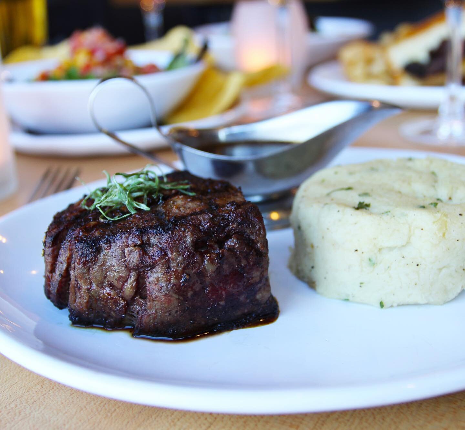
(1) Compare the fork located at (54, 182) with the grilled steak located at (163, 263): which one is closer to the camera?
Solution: the grilled steak
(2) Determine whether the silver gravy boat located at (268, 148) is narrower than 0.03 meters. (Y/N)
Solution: N
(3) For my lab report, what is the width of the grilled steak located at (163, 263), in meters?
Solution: approx. 0.095 meters
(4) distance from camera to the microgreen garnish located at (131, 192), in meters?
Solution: approx. 0.378 meters
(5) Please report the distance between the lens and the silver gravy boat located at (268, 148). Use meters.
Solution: approx. 0.464 meters
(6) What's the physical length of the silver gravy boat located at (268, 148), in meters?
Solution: approx. 0.163 meters
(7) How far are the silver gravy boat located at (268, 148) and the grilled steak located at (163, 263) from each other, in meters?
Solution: approx. 0.138 meters
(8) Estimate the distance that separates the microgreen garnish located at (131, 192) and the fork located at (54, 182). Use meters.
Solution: approx. 0.146 meters
